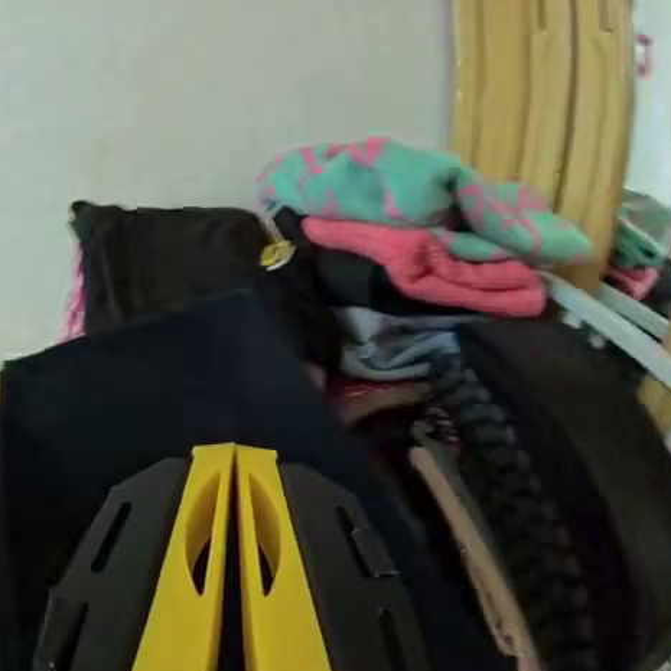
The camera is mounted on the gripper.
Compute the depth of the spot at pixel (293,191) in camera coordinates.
Somewhere near 48.6 cm.
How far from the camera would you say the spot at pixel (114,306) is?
Maybe 32.0 cm.
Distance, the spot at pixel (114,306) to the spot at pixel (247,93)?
About 43.5 cm.
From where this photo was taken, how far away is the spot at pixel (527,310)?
It's 49.2 cm away.
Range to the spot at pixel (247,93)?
That's 57.7 cm.
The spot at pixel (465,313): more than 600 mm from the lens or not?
no
